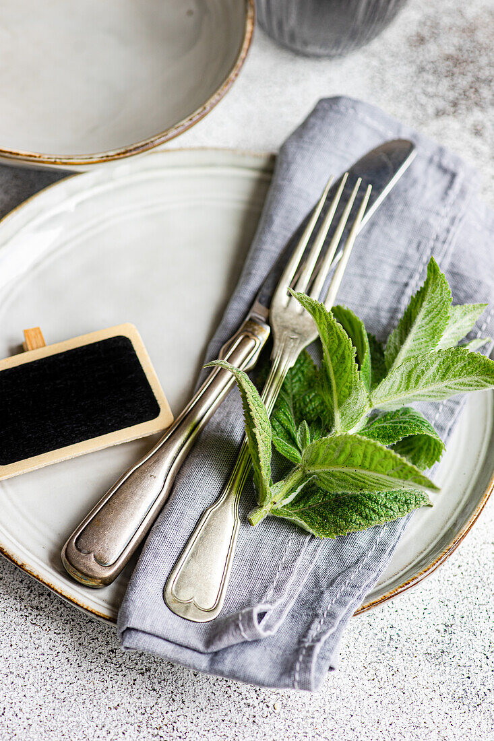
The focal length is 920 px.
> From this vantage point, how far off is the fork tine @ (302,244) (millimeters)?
I'd say 434 millimeters.
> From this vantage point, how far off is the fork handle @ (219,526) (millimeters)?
I'd say 361 millimeters.
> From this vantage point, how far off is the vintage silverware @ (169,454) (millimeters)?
I'd say 377 millimeters.
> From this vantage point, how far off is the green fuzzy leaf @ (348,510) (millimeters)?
I'd say 358 millimeters.
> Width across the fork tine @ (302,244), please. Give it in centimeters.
Somewhere near 0.4 centimeters.
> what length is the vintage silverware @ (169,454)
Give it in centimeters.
That's around 22.1 centimeters.
